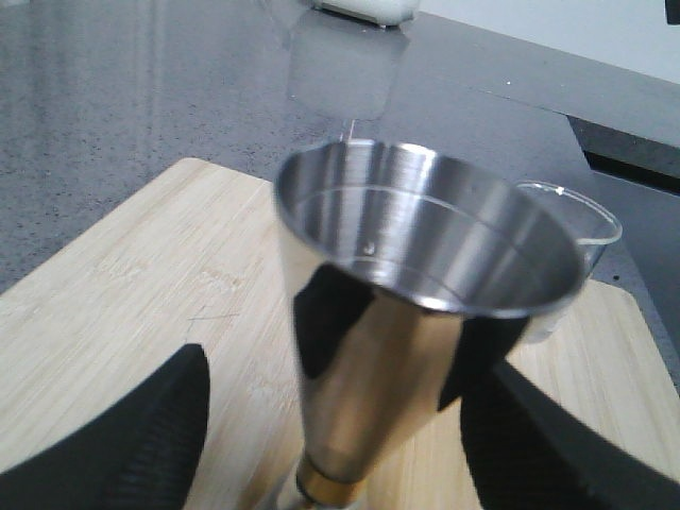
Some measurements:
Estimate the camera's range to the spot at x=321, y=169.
9.2 cm
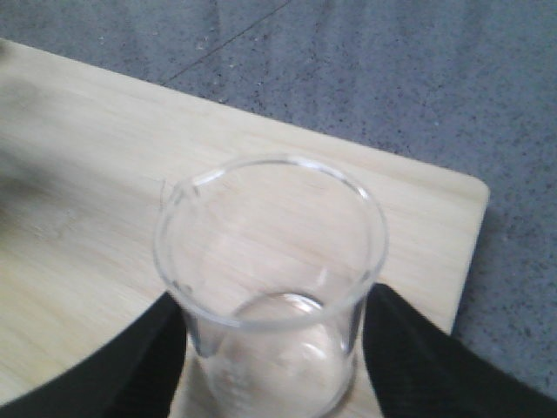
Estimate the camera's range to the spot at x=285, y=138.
21.8 cm
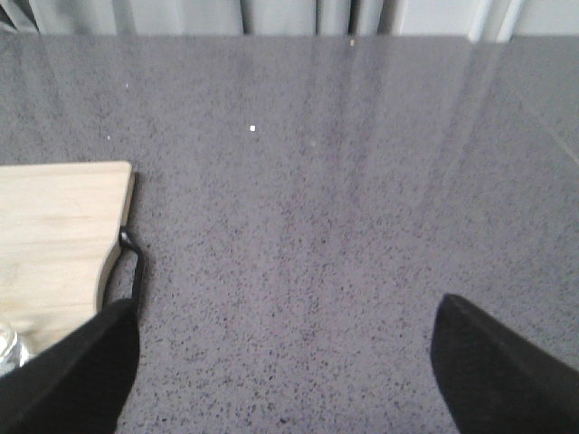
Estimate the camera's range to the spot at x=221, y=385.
29.0 cm
